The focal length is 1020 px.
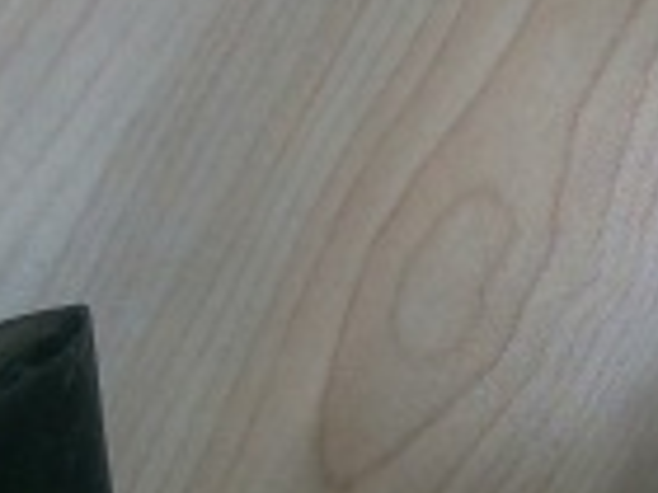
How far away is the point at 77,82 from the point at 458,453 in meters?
0.072

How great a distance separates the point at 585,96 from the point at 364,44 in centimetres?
3.2

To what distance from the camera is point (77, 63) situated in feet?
0.487

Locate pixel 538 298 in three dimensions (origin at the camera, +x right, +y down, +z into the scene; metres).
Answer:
(0.029, 0.007, 0.138)

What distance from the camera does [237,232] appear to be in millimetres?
143

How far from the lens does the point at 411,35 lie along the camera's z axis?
14.5 cm

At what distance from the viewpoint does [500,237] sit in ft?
0.459

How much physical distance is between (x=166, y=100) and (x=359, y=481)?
5.8 centimetres

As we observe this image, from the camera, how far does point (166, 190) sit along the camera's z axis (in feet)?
0.475

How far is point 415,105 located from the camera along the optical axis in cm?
14.4

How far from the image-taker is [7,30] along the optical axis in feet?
0.492

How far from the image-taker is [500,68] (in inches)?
5.65

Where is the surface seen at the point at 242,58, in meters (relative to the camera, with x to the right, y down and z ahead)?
(-0.011, -0.026, 0.147)

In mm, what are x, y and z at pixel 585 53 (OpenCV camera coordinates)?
(36, -27, 143)

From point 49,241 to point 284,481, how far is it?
4.5cm

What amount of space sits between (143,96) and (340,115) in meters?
0.027

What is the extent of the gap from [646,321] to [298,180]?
52 millimetres

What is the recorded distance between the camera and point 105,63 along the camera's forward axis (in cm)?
14.8
